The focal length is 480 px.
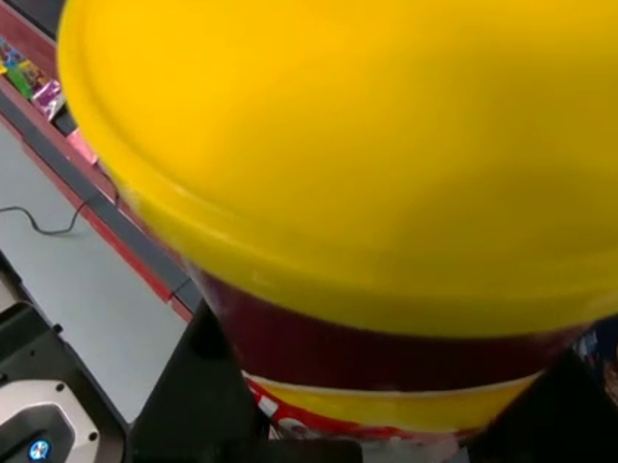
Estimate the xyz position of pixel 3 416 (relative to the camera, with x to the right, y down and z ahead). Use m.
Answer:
(-0.269, 0.163, 0.431)

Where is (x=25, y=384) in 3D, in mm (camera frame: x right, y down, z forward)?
(-259, 140, 446)

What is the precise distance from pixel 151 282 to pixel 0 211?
0.61m

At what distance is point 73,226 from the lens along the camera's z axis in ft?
4.73

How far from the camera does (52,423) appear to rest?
0.43 m

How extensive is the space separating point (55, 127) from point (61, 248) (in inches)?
19.94

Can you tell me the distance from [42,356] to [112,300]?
0.89 metres

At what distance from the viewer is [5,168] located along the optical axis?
5.182 feet

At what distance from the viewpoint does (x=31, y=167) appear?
1.57 meters

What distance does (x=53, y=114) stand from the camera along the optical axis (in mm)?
1027

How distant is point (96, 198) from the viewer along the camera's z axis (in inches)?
54.87

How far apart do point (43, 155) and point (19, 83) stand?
1.548 ft

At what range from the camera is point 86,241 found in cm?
141.0

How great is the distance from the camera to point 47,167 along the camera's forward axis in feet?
4.99

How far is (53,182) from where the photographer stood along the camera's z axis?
59.81 inches

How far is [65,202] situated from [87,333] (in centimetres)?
44.6

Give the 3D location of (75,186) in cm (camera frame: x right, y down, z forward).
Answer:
(-68.3, -13.1, 143.2)
